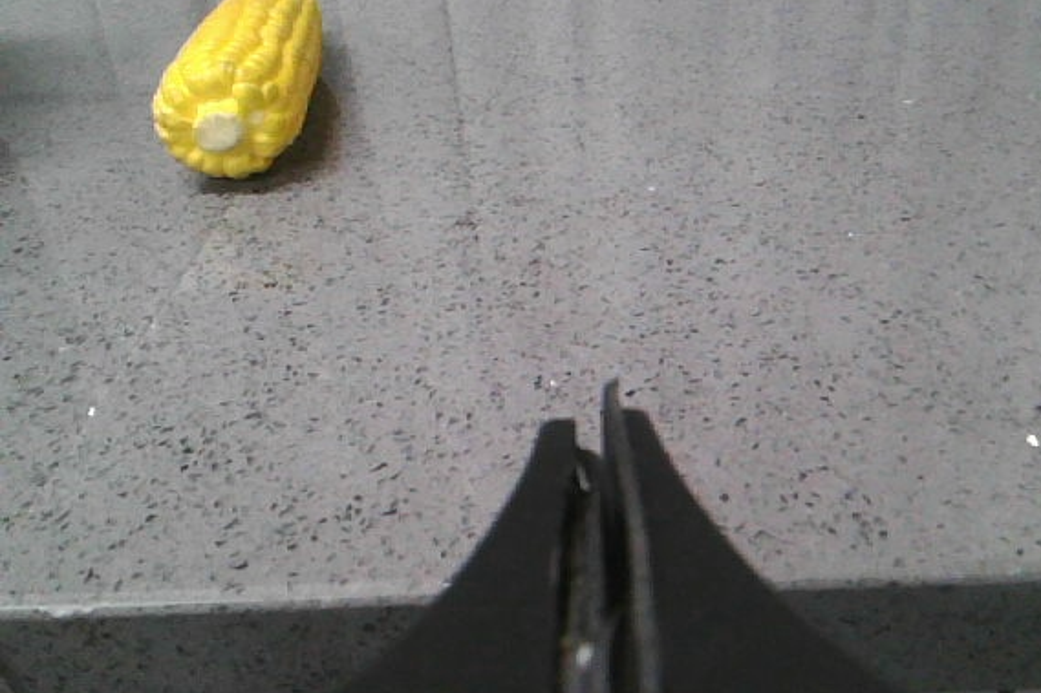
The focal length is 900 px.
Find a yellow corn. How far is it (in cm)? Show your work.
Location: (238, 85)
Edges: (191, 37), (303, 115)
Apparent span = √((303 − 191)² + (115 − 37)²) = 136 px
True span ≈ 5.1 cm
Distance = focal length × true span / apparent span = 900 × 5.1 / 136 = 33.8 cm
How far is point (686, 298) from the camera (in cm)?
25.8
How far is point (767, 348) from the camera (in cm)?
23.7
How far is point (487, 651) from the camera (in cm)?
6.7
